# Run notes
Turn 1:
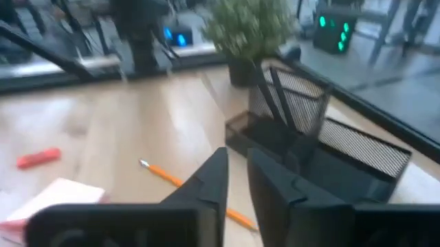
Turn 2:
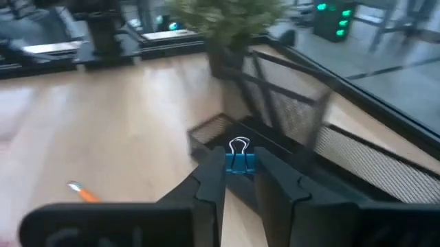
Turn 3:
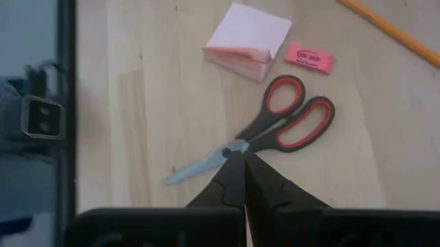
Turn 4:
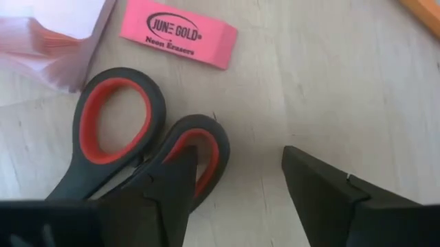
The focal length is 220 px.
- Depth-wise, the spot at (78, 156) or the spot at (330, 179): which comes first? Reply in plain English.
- Of the two, the spot at (78, 156) and the spot at (330, 179), the one nearest the camera is the spot at (330, 179).
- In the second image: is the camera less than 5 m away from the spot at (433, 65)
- Yep.
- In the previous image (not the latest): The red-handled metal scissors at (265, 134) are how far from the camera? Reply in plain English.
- From the lens, the red-handled metal scissors at (265, 134) are about 0.229 m away.
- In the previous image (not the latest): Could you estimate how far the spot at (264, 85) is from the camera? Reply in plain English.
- The spot at (264, 85) appears at a camera distance of 0.246 m.
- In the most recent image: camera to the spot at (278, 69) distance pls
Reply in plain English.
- The distance between the camera and the spot at (278, 69) comes out to 0.093 m.
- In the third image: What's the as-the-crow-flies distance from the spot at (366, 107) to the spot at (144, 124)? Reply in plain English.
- The vector from the spot at (366, 107) to the spot at (144, 124) has a length of 0.242 m.
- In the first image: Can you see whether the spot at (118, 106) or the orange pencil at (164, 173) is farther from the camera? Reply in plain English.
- As for the spot at (118, 106) and the orange pencil at (164, 173), the farther away is the spot at (118, 106).
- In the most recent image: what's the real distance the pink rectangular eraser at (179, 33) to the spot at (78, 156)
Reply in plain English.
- The pink rectangular eraser at (179, 33) and the spot at (78, 156) are 0.066 m apart.
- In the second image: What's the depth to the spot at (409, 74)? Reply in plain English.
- Measured from the camera, the spot at (409, 74) is 2.288 m away.
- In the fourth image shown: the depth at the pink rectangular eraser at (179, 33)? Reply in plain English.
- The image puts the pink rectangular eraser at (179, 33) at a depth of 0.085 m.
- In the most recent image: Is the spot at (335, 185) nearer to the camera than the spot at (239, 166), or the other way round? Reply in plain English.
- Comparing how far the spot at (239, 166) and the spot at (335, 185) are from the camera, the nearer is the spot at (335, 185).
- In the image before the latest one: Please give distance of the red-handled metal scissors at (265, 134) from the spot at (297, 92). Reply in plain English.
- The 3D distance between the red-handled metal scissors at (265, 134) and the spot at (297, 92) comes to 0.057 m.
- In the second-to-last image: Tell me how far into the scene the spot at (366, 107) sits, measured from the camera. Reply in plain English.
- From the lens, the spot at (366, 107) is about 0.226 m away.
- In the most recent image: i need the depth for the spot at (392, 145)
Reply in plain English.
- The depth at the spot at (392, 145) is 0.097 m.
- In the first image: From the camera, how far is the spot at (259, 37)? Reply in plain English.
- From where the picture was taken, the spot at (259, 37) is about 0.385 m away.
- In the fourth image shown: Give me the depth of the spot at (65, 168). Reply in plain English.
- From where the picture was taken, the spot at (65, 168) is about 0.101 m away.
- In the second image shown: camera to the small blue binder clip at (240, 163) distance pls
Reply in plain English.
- The small blue binder clip at (240, 163) sits 0.102 m from the camera.
